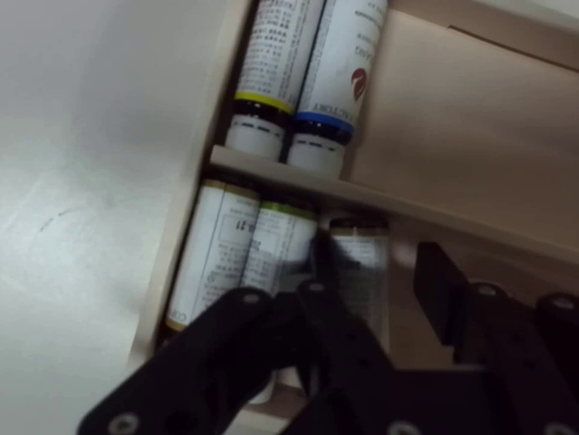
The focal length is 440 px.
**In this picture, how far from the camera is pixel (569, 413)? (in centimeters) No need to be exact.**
7 cm.

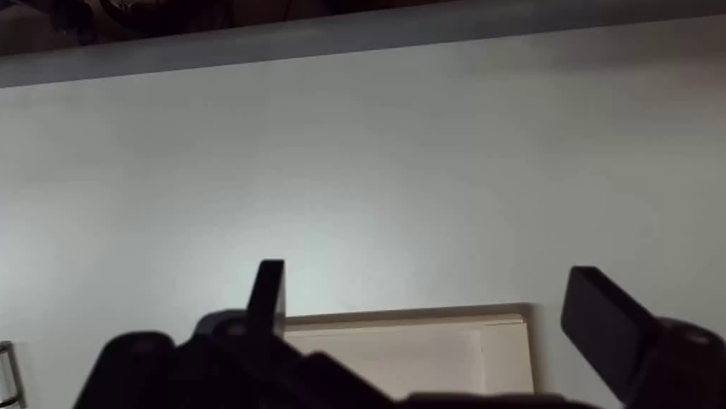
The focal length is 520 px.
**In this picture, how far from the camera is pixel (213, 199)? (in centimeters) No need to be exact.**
49 cm.

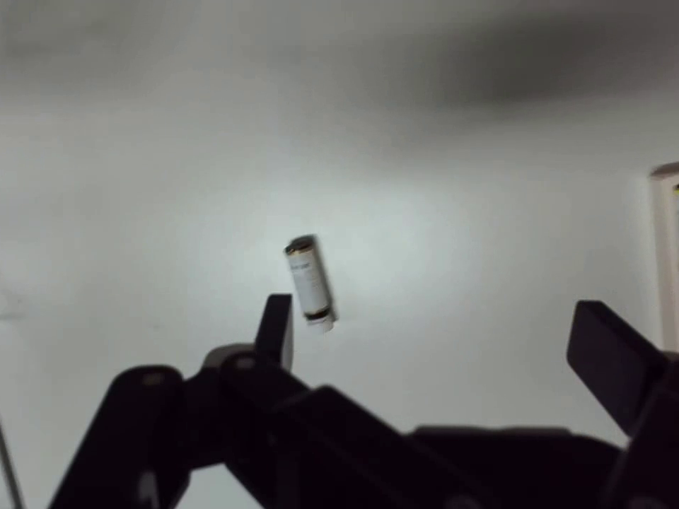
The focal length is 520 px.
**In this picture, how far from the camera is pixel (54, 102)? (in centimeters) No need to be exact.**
45 cm.

